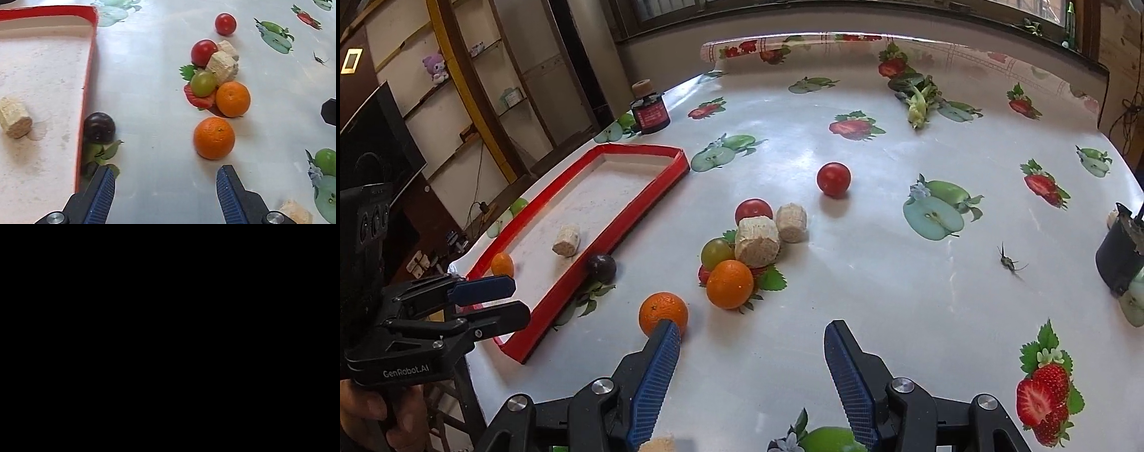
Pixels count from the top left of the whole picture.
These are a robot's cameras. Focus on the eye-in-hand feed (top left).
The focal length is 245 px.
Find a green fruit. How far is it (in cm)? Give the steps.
Position in the image: (203, 82)
Edge pixels: (191, 88), (216, 77)
Size in the image = sqrt((216 - 191)^2 + (88 - 77)^2) = 27 px
Real size ≈ 2.8 cm
Depth = focal length * real size / size in the image = 245 * 2.8 / 27 = 25.4 cm
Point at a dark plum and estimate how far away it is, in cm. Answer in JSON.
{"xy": [99, 128], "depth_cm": 19.2}
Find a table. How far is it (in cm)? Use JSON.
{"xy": [149, 14], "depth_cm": 34.1}
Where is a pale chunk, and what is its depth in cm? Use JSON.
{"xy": [12, 120], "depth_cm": 17.3}
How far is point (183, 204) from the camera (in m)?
0.184
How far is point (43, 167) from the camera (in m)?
0.181
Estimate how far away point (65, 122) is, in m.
0.211
